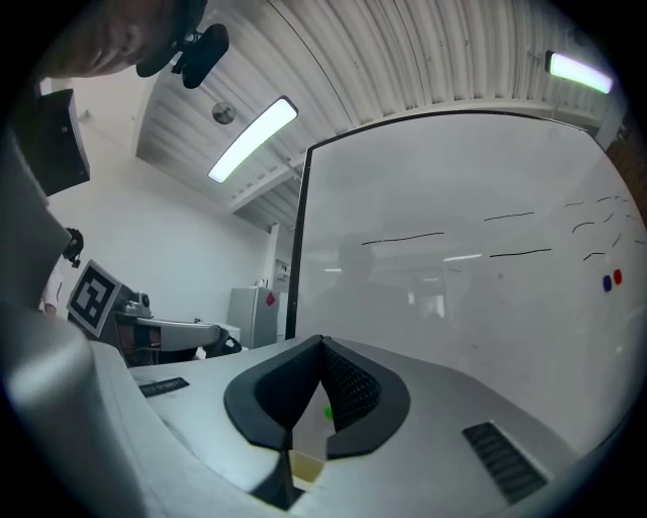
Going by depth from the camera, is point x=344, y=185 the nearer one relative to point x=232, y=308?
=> Yes
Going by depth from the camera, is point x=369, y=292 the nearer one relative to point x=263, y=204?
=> Yes
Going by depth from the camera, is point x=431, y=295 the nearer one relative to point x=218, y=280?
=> Yes
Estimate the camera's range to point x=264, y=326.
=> Around 1.95 m
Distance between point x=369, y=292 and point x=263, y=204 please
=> Around 2.82 m
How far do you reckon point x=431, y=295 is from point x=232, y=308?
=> Around 2.52 m
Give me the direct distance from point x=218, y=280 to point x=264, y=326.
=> Around 0.97 m
